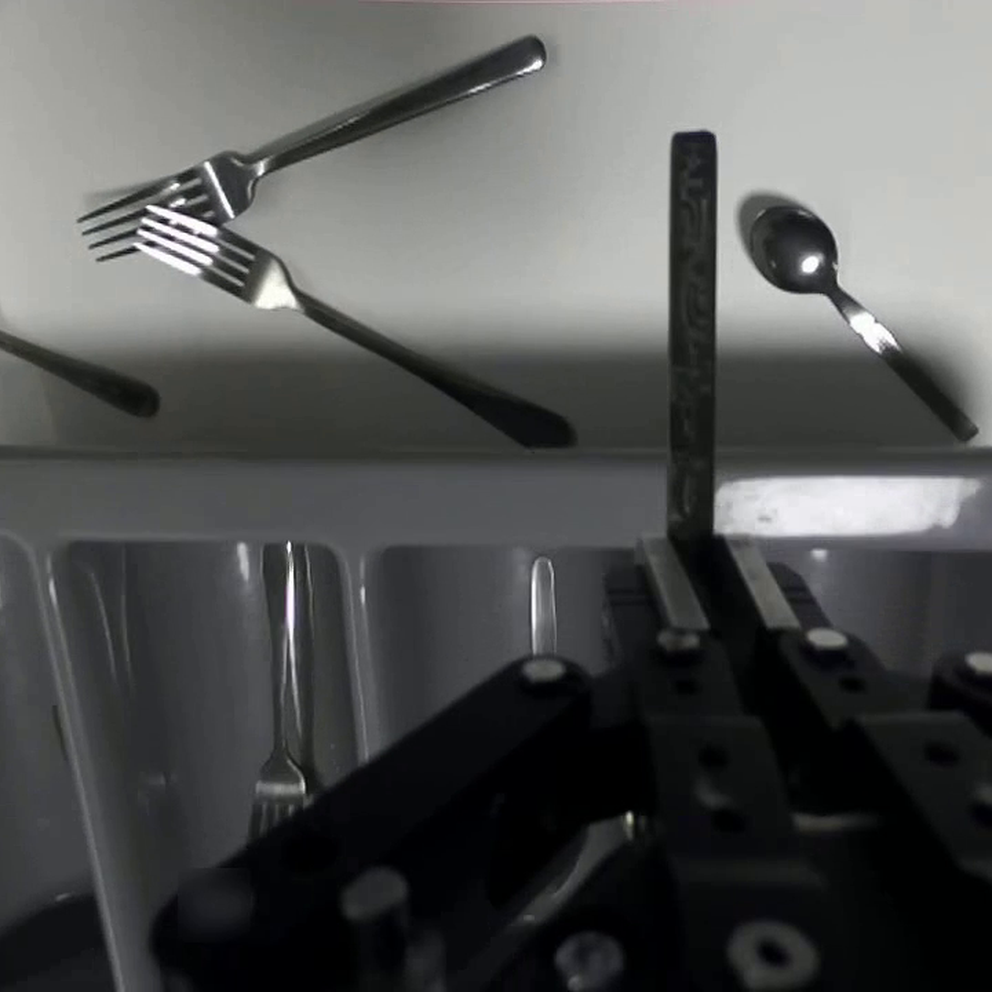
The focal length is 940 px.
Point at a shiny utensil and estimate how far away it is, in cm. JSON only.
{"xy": [207, 190], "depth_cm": 39.8}
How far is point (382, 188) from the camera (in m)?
0.395
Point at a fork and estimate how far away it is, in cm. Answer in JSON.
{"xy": [182, 243], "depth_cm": 40.6}
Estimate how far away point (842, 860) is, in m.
0.090
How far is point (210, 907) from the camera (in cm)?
8.3
